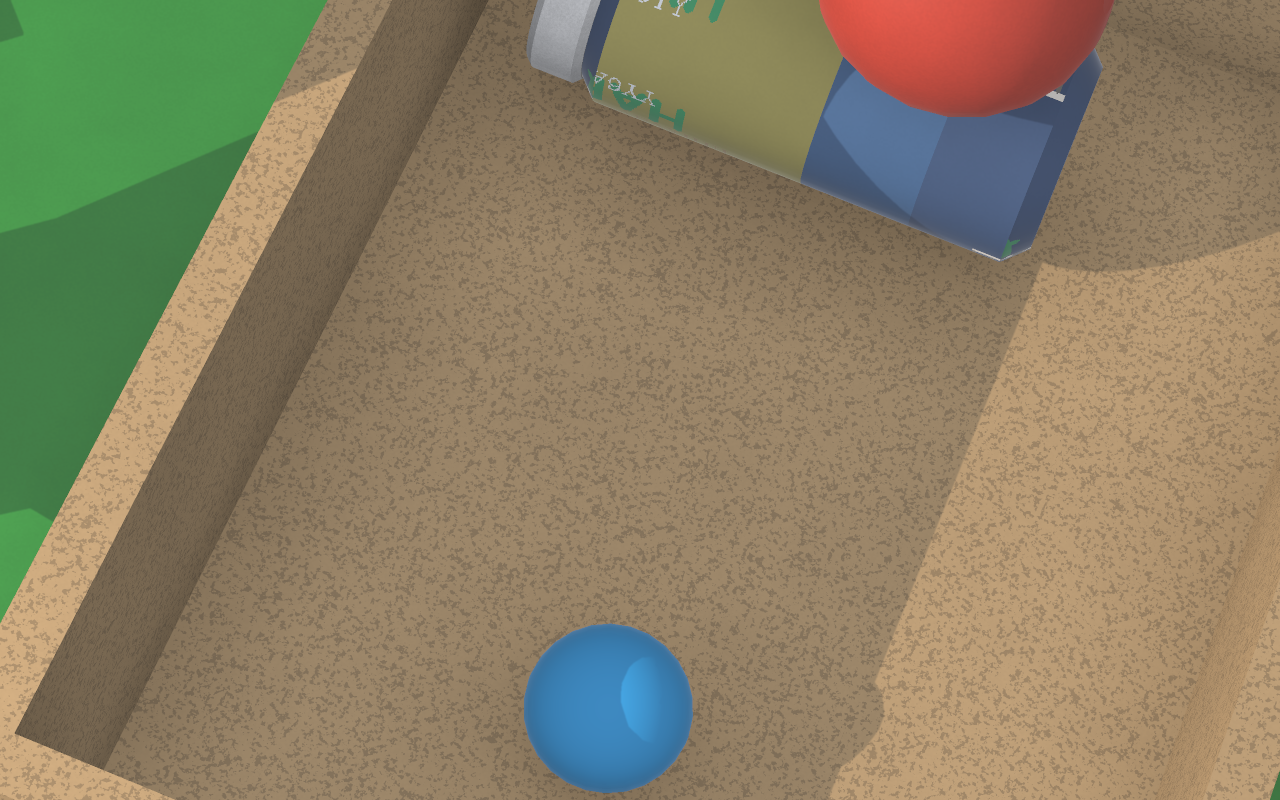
Checking: how far is pixel (260,289) from my camera right now? approx. 95 cm
distance camera the ball at pixel (608,708) approx. 98 cm
how far away is pixel (997,34) from the ball at pixel (608,708) approx. 18 cm
How far away does pixel (1045,22) sit from the point where this was shot? approx. 99 cm
How far off is pixel (1070,226) from whoever took this picture? approx. 110 cm
Could you estimate how far pixel (813,513) is from the camera? approx. 105 cm
